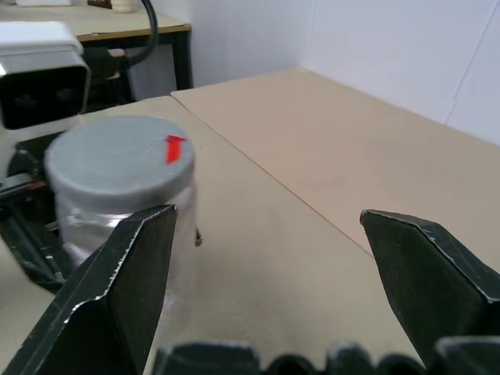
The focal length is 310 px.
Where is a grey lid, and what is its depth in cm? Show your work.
Pixel: (106, 166)
Edge pixels: (51, 184), (192, 146)
Size in the image = sqrt((192 - 51)^2 + (184 - 146)^2) = 146 px
Actual size: about 5.0 cm
Depth = focal length * actual size / size in the image = 310 * 5.0 / 146 = 10.6 cm
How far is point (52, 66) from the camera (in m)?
0.137
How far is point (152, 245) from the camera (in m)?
0.078
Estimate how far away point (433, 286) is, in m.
0.067
